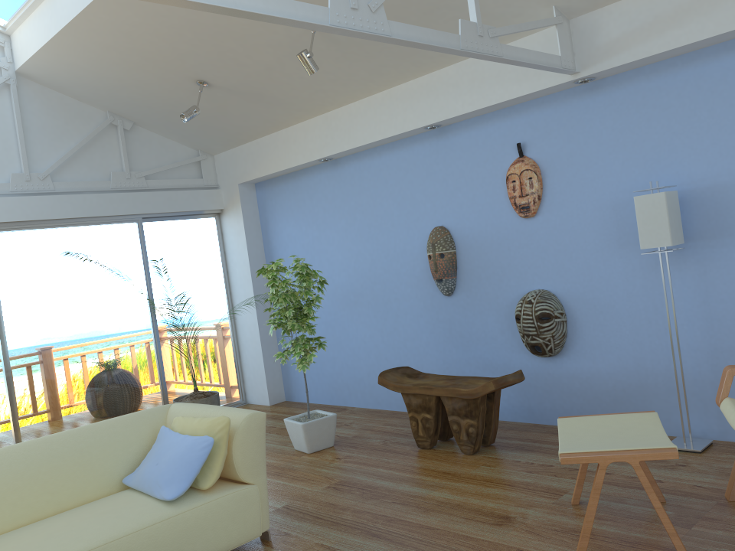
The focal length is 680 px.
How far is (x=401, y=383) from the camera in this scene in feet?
15.1

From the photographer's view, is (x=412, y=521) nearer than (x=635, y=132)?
Yes

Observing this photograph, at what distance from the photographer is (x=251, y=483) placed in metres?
3.28

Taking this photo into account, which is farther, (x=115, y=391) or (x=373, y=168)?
(x=115, y=391)

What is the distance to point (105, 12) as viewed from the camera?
180 inches

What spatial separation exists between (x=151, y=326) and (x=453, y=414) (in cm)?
322

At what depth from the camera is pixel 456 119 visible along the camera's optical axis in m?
4.83

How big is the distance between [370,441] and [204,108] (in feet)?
10.3

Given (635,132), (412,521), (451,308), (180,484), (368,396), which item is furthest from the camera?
(368,396)

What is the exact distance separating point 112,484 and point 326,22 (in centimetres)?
244

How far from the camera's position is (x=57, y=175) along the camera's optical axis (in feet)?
19.0

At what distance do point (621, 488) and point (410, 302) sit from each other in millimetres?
2404

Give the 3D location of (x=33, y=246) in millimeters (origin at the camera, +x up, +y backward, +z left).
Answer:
(238, -5592, 2772)

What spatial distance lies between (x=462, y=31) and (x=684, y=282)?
1.96 metres

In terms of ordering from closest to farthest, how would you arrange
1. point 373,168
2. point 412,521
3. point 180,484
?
1. point 180,484
2. point 412,521
3. point 373,168

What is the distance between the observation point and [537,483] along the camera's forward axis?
144 inches

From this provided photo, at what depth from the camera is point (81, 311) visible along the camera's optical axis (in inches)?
230

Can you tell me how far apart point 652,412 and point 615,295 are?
1.20m

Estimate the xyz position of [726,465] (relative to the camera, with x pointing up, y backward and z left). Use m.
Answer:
(-0.98, -3.53, -1.85)

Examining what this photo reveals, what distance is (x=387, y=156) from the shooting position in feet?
17.9

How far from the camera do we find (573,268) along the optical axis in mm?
4440

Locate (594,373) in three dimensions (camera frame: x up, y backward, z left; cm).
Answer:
(-64, -442, -147)

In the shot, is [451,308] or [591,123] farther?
[451,308]
